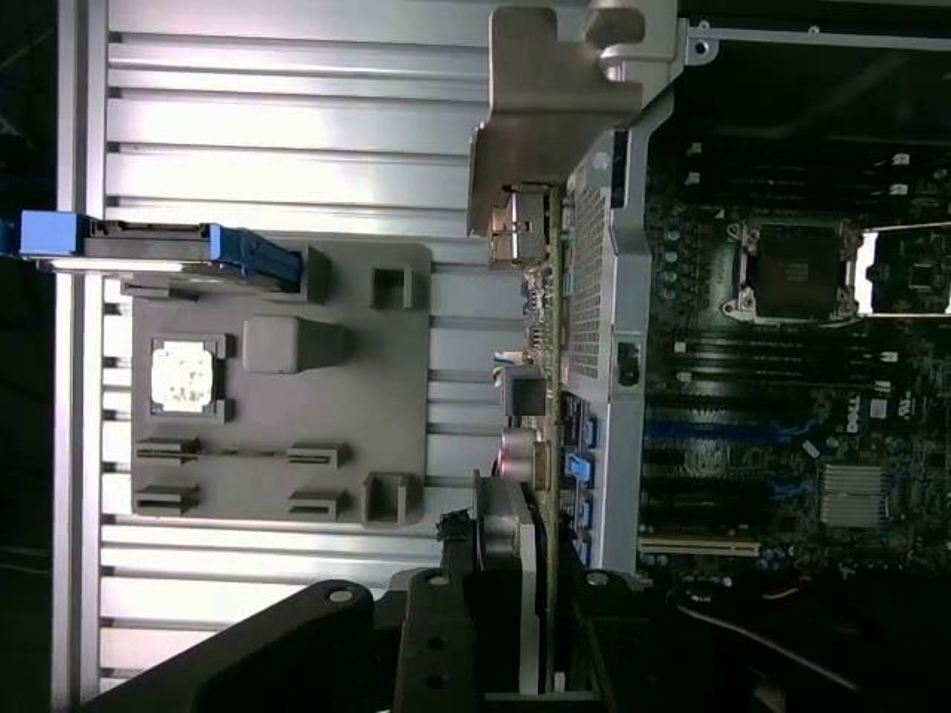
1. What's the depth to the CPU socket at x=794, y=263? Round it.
Close to 0.41 m.
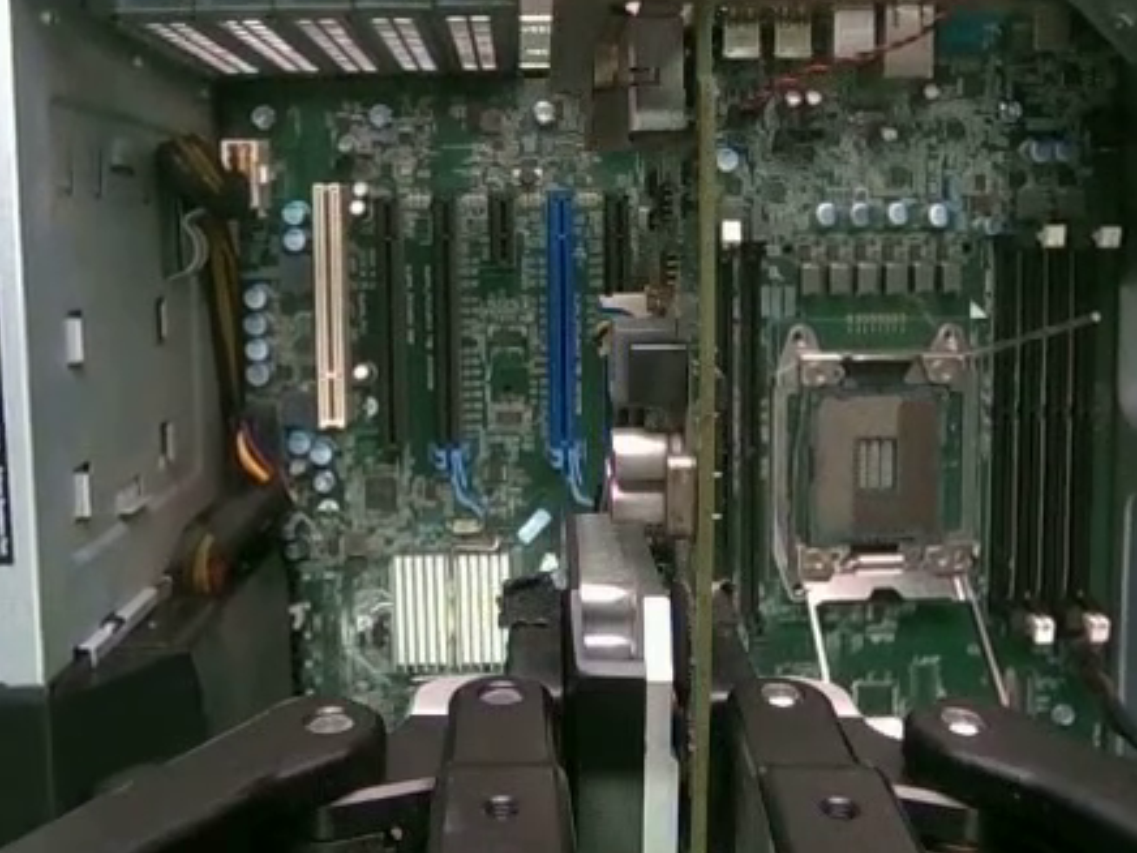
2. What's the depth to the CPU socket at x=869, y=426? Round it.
Close to 0.38 m.
